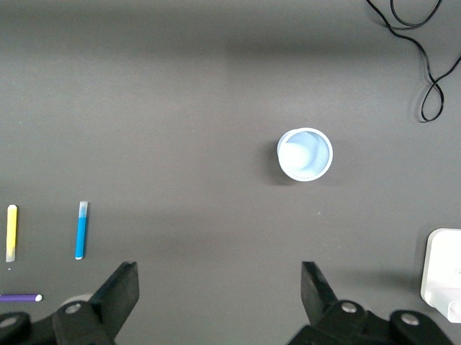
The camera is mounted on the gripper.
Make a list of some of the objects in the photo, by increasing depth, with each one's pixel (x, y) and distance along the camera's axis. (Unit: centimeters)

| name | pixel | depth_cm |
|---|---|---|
| white cup | [304, 154] | 56.0 |
| blue marker | [81, 233] | 61.2 |
| yellow marker | [12, 209] | 61.3 |
| purple marker | [22, 297] | 64.3 |

